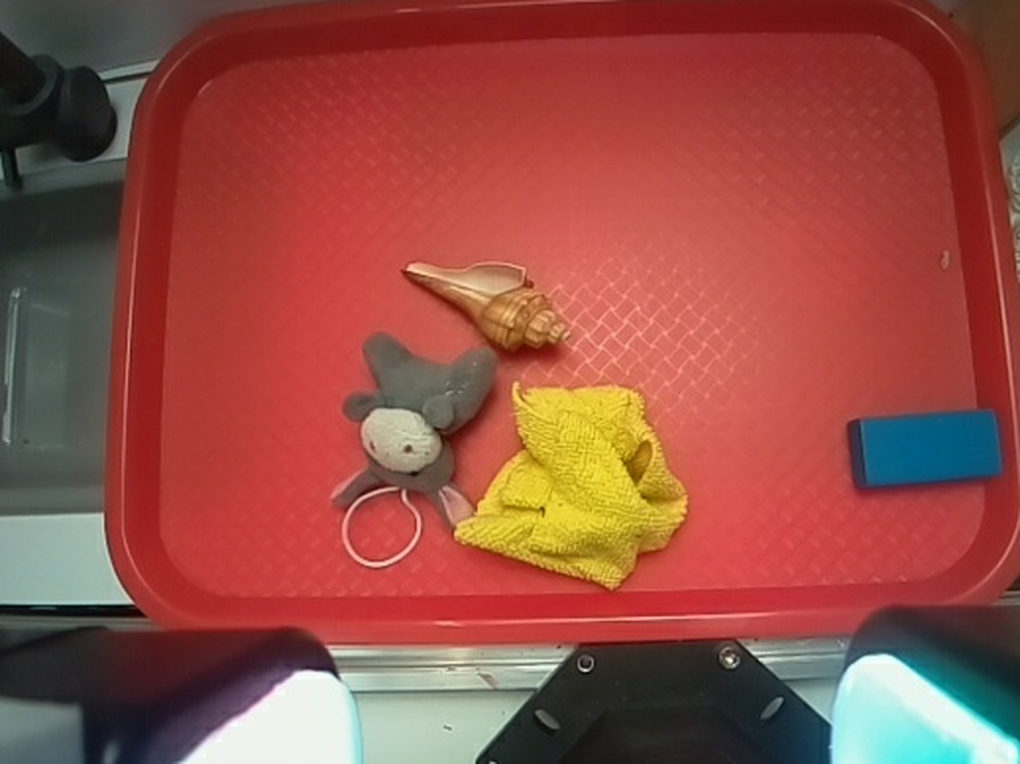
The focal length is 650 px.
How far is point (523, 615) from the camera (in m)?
0.264
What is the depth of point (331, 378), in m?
0.291
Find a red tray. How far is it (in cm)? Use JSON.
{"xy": [563, 16], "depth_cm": 29.7}
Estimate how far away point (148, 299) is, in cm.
28.8
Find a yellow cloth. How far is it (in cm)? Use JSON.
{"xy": [570, 476], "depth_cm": 25.7}
